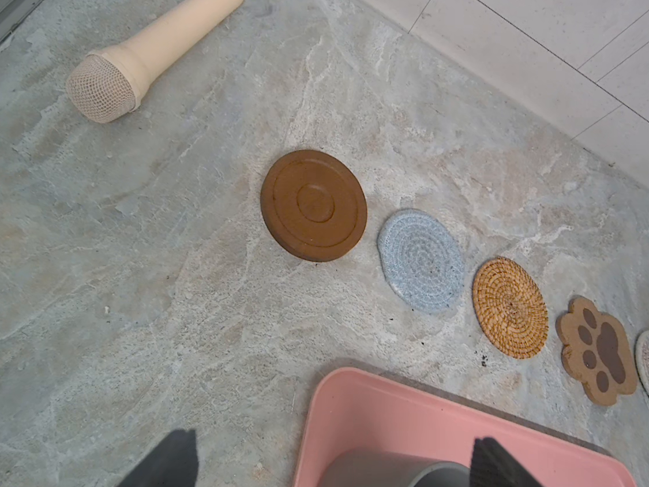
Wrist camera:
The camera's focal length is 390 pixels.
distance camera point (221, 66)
Roughly 0.397 m
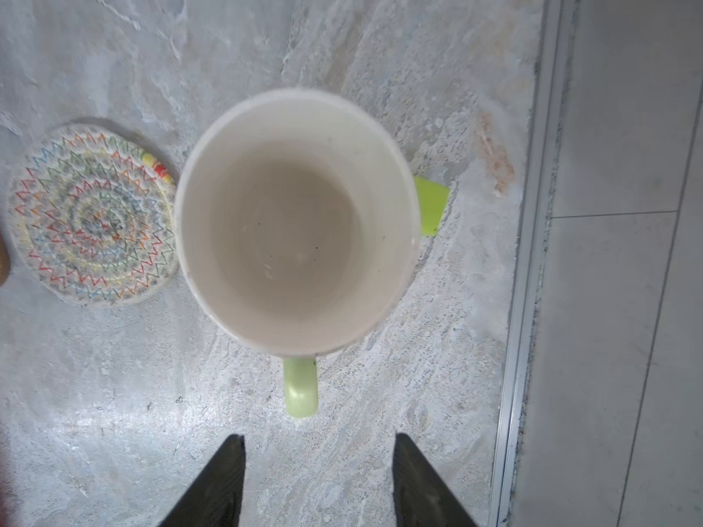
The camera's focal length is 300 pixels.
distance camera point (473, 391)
Roughly 0.259 m
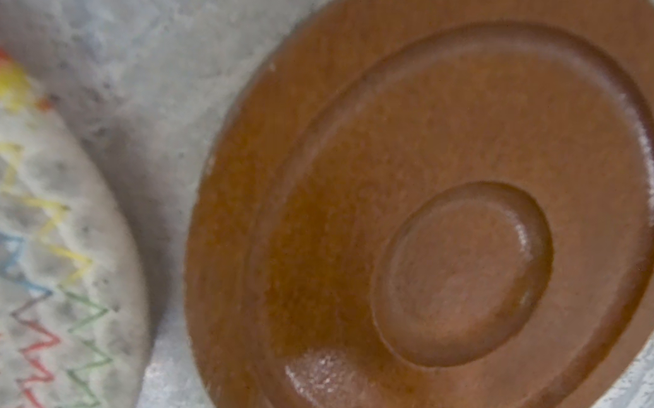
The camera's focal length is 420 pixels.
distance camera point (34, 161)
Roughly 0.069 m
